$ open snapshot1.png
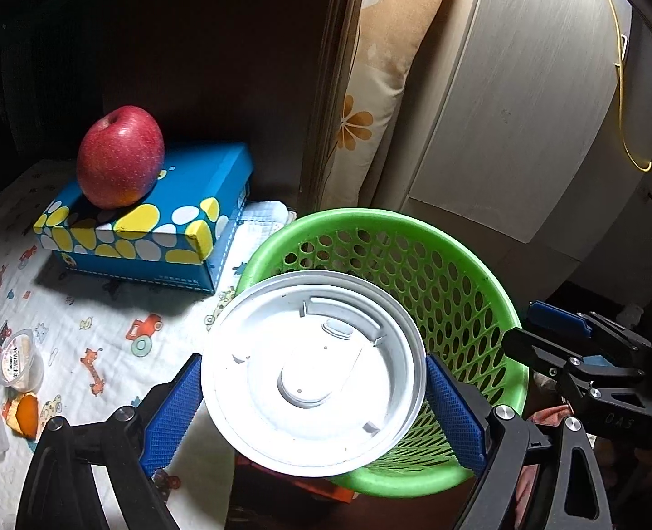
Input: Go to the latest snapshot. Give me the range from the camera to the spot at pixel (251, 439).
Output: 86 millimetres, roughly.
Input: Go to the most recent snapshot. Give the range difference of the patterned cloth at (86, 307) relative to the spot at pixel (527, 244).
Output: Around -420 millimetres, I think.
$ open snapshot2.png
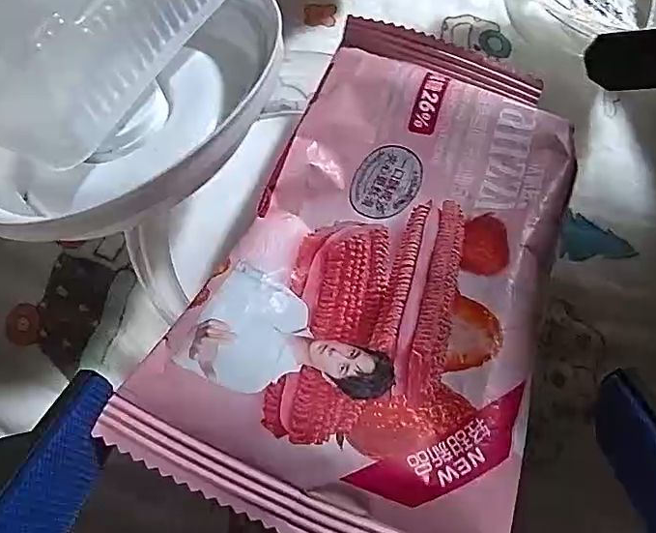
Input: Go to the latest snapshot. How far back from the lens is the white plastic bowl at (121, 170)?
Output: Close to 134 millimetres.
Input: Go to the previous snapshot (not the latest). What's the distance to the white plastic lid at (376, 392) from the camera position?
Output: About 109 millimetres.
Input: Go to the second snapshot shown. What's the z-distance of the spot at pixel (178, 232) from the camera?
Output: Approximately 156 millimetres.
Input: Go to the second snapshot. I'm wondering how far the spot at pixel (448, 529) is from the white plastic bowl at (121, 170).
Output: 105 millimetres or so.
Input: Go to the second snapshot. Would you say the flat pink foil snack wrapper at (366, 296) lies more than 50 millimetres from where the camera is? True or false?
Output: true
